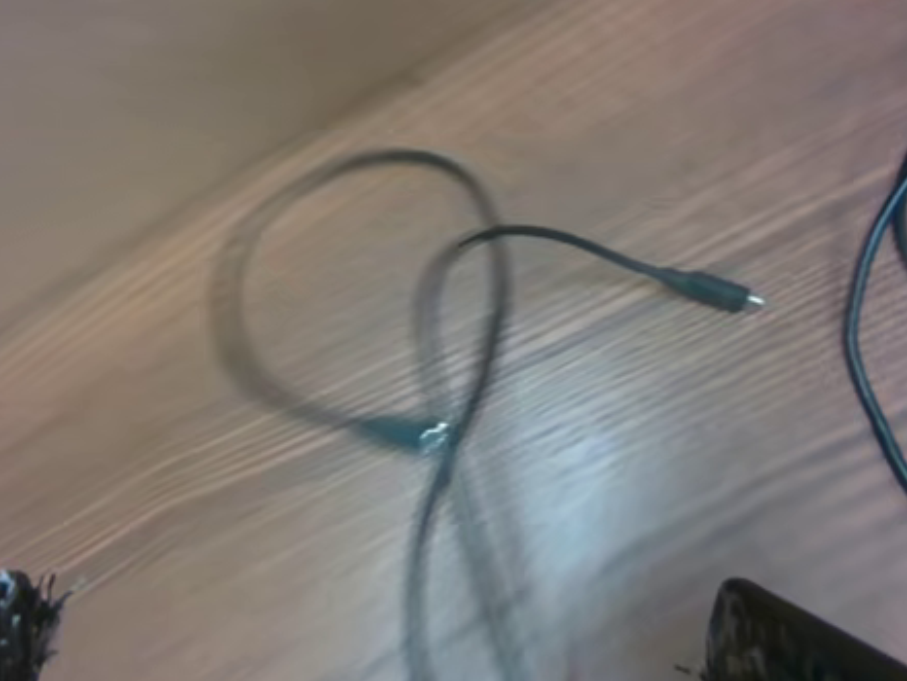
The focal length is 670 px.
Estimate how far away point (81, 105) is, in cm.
30.4
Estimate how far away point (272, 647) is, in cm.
30.8
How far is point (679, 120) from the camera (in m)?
0.32
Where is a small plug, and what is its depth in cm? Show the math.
Pixel: (696, 284)
Edges: (660, 273), (762, 307)
Apparent span = √((762 − 660)² + (307 − 273)²) = 108 px
True span ≈ 4.4 cm
Depth = focal length × true span ÷ apparent span = 670 × 4.4 ÷ 108 = 27.3 cm
